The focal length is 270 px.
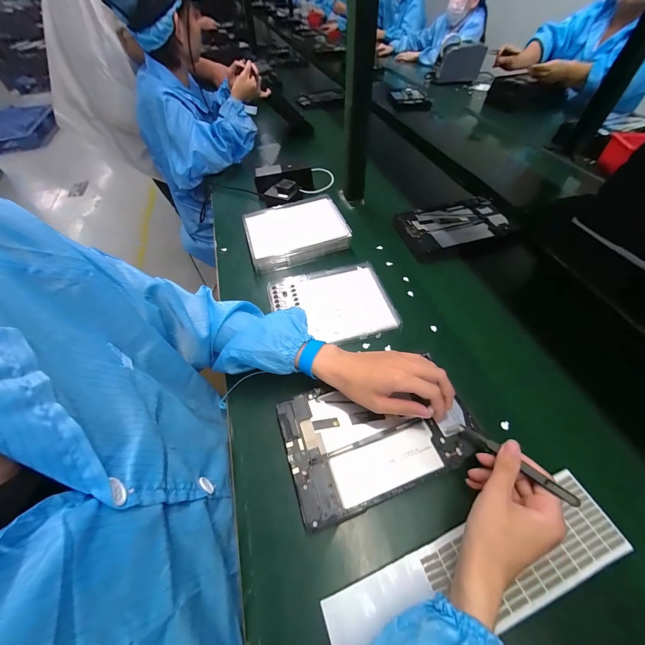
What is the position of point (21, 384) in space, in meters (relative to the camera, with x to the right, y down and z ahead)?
(-0.167, 0.034, 0.151)

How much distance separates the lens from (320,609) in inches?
10.95

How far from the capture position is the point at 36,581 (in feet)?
0.412

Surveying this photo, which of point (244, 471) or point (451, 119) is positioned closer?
point (244, 471)

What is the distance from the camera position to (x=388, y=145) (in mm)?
1044

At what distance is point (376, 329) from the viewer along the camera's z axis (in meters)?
0.460

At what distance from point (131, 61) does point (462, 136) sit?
1336 mm

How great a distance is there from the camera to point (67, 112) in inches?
41.15

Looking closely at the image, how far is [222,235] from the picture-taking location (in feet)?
2.178

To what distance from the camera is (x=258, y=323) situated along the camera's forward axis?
1.210ft

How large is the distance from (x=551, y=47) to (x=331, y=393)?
1.568m

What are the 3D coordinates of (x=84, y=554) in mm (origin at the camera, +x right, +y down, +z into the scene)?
(-131, 128, 150)

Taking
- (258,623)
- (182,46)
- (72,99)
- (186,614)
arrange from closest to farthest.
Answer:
(186,614)
(258,623)
(182,46)
(72,99)

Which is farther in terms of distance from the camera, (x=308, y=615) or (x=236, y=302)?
(x=236, y=302)

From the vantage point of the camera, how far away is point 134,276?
0.309 m

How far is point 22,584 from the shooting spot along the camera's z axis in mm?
124

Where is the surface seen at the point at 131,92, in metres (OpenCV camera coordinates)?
(-0.715, -0.862, 1.020)

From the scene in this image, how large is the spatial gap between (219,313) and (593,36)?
1595mm

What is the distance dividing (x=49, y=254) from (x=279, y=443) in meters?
0.319

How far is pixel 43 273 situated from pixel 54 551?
7.86 inches

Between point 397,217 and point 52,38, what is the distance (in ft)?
4.375

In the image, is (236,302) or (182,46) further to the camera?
(182,46)

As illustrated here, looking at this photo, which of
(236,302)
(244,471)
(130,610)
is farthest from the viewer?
(236,302)
